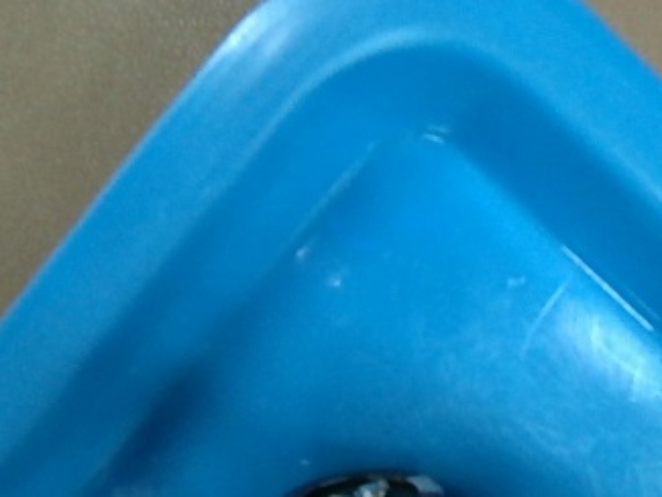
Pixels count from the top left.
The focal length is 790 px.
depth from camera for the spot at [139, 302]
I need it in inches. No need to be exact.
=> Approximately 5 inches.
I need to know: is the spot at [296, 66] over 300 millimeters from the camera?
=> No.
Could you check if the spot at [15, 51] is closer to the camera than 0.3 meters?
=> Yes.
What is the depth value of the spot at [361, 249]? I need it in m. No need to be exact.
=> Approximately 0.14 meters.
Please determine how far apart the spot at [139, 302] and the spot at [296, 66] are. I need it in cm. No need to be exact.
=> Approximately 4 centimeters.
